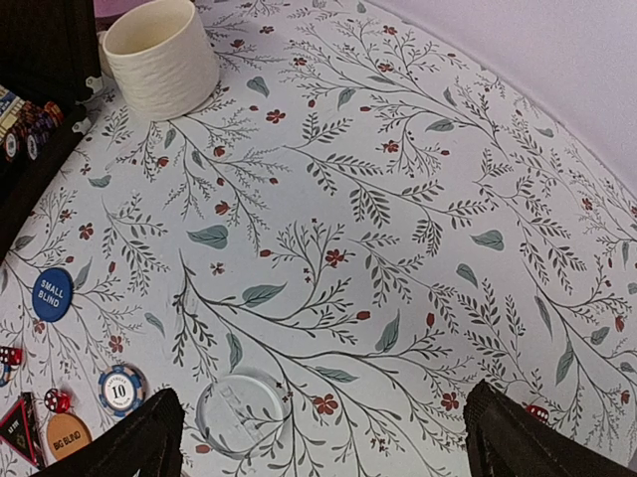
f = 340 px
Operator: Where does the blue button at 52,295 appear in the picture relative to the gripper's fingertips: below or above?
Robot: Above
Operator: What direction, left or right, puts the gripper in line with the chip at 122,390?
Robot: Left
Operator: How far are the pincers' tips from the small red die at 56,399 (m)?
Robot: Approx. 0.237 m
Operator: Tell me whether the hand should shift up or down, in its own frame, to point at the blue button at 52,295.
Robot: Down
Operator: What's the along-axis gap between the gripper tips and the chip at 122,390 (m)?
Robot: Approx. 0.074 m
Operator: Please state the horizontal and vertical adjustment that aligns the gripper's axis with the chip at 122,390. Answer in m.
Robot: 0.145 m to the left, 0.101 m down
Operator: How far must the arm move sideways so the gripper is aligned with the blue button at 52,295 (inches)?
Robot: 9.0 in to the left
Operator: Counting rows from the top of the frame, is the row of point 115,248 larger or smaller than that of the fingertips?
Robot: Smaller
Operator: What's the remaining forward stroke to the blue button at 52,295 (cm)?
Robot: Approx. 12.0 cm
